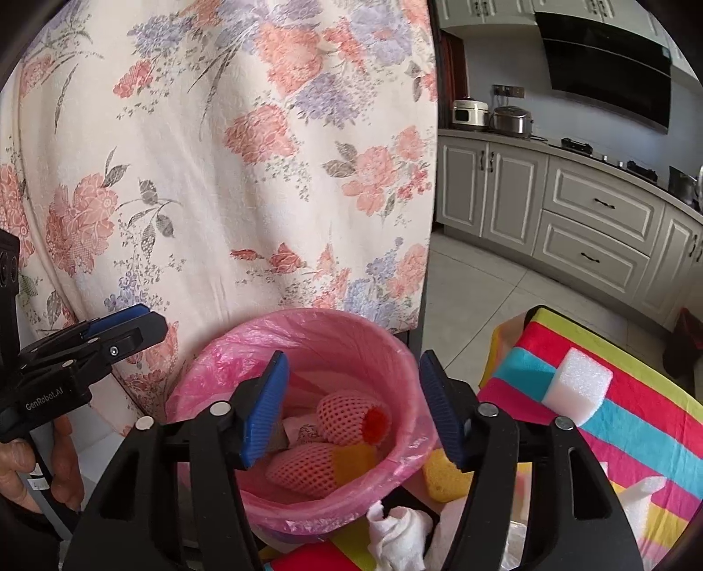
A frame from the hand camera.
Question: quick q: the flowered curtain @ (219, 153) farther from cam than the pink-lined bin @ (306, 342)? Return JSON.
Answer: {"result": false}

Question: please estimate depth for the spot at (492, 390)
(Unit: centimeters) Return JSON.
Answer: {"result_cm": 27.7}

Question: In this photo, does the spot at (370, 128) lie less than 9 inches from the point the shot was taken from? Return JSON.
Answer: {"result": false}

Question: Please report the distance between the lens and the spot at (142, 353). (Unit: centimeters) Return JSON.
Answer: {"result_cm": 23.1}

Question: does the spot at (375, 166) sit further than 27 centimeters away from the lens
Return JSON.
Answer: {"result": true}

